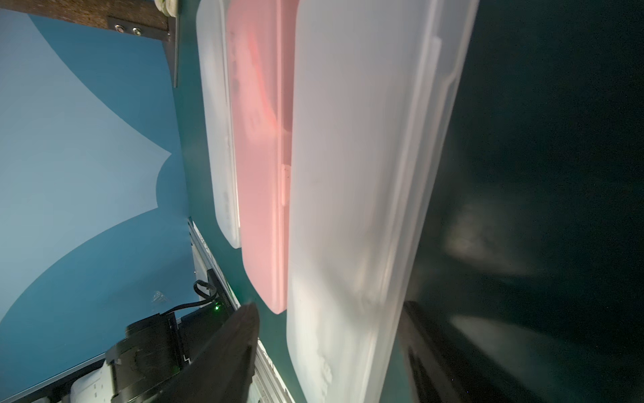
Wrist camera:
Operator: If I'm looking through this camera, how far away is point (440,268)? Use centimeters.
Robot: Approximately 8.5 centimeters.
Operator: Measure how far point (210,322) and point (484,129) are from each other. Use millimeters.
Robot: Approximately 415 millimeters.
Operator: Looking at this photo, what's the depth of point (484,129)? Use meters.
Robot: Approximately 0.068 meters.
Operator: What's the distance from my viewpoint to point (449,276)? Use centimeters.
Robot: Approximately 8.3 centimeters.
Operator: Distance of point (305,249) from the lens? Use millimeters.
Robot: Approximately 124 millimeters.
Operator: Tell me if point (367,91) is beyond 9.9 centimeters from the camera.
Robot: No.
